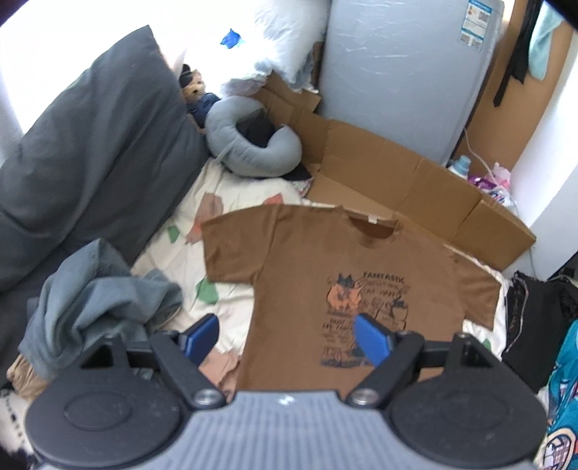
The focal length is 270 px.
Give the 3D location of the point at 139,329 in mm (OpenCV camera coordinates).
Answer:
(-260, 145, 411)

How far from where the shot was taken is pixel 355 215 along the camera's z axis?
0.718 metres

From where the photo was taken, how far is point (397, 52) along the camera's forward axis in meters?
0.480

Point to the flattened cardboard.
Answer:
[397, 174]

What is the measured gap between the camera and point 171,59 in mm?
504

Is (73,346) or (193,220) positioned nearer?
(73,346)

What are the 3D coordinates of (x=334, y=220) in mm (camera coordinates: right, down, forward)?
(131, -75, 699)

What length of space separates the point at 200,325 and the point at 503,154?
1055mm

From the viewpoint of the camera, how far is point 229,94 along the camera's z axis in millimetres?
678

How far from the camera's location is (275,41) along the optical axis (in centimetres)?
51.8

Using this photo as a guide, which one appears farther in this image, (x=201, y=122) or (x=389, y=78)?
(x=201, y=122)

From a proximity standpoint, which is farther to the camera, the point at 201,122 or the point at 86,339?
the point at 201,122

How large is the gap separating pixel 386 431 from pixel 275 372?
1.559ft

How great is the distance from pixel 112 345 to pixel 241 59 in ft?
2.424

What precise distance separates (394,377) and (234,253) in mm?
566

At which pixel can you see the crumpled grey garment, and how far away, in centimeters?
(101, 297), 35.0 centimeters

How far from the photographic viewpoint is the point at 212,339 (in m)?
0.119

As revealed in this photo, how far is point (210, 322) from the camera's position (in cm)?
11.9

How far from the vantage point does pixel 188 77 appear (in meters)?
0.584
